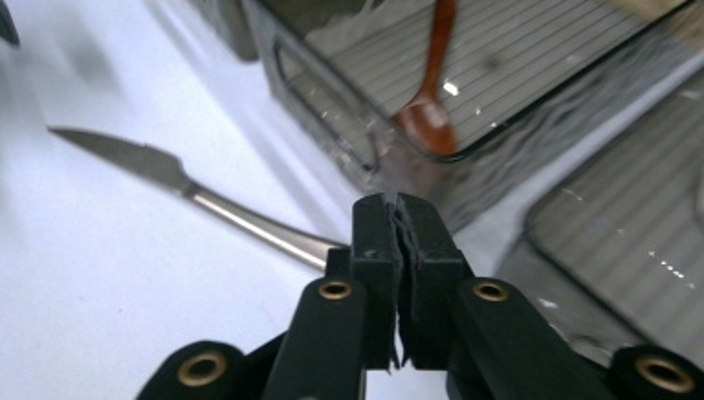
- Is the distance from the camera to the spot at pixel (462, 340) greater than the distance to the spot at pixel (655, 296)? Answer yes or no.
- No
- In this picture, how far from the camera is the knife handle at pixel (257, 224)?
- About 203 mm
- The spot at pixel (253, 312) is how far from the camera?
- About 183 mm
